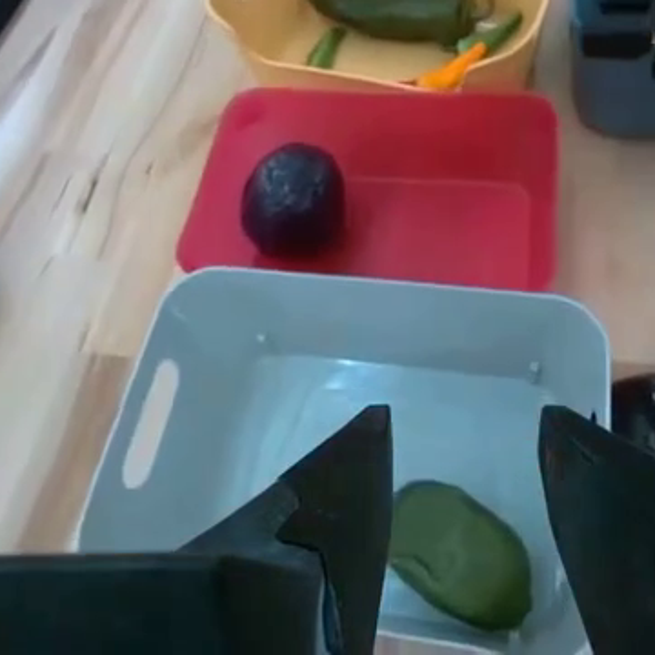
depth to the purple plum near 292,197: 32 cm.
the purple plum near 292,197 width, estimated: 5 cm.
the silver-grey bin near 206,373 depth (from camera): 29 cm.
